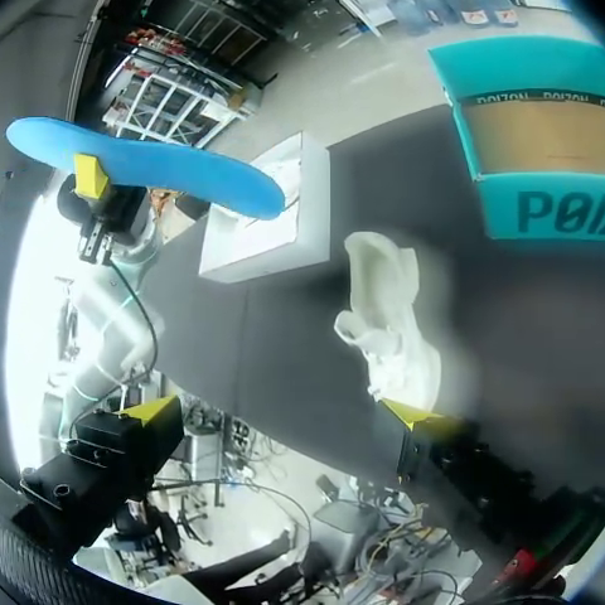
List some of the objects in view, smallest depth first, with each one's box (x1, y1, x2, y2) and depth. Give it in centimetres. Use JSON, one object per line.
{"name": "white shoe", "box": [334, 232, 441, 411], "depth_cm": 29.6}
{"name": "white box", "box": [199, 134, 330, 282], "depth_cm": 78.1}
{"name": "white metal rack", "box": [105, 73, 251, 149], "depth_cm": 299.6}

